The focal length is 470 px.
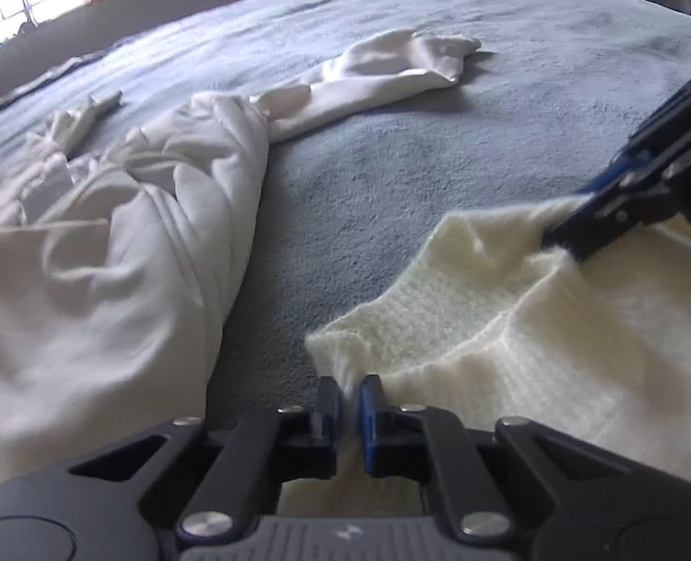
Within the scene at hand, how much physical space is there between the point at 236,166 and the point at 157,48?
0.612 m

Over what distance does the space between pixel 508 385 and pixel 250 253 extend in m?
0.134

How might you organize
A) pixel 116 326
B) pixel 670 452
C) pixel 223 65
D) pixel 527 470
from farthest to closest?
pixel 223 65 → pixel 116 326 → pixel 670 452 → pixel 527 470

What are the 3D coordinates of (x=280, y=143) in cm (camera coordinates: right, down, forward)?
(-4.4, -9.3, 30.6)

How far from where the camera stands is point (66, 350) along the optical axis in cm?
15.7

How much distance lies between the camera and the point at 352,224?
23.0 cm

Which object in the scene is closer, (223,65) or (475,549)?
(475,549)

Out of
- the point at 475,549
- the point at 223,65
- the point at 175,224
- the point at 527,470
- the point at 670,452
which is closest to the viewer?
the point at 475,549

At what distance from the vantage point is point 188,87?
0.446 meters

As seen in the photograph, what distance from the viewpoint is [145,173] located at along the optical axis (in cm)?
24.9

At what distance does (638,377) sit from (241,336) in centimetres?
15.4

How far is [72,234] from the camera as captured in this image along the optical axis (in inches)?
8.12

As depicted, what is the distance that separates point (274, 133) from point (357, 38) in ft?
0.872

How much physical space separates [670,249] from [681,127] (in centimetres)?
5.7

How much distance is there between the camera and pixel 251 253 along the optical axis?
226 millimetres

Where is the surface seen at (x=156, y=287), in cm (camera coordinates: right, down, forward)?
(-7.3, 0.3, 17.1)

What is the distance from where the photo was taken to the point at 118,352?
0.152 meters

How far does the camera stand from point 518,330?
0.151 m

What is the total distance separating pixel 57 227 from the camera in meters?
0.209

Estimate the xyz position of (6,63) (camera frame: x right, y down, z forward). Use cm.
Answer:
(-120.4, -76.6, 120.6)

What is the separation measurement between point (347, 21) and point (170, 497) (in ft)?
2.082

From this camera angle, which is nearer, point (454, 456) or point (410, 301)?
point (454, 456)

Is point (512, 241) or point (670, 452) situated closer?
point (670, 452)
